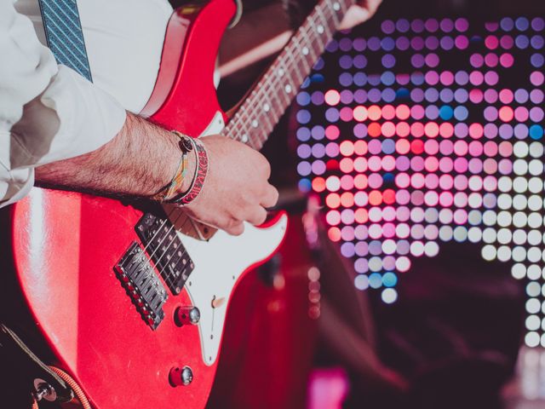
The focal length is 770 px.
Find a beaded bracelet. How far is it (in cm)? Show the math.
Location: (196, 175)
Endpoints: (185, 204), (203, 145)
Size in the image = √((203 - 185)² + (204 - 145)²) = 62 px
Real size ≈ 5.8 cm
Depth = focal length × real size / size in the image = 770 × 5.8 / 62 = 72.0 cm
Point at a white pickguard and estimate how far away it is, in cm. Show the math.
Location: (224, 267)
Endpoints: (205, 363), (220, 114)
Size in the image = √((220 - 205)² + (363 - 114)²) = 249 px
Real size ≈ 27.0 cm
Depth = focal length × real size / size in the image = 770 × 27.0 / 249 = 83.5 cm
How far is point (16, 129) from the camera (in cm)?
58.6
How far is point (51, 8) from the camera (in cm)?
70.2
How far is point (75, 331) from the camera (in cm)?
64.9
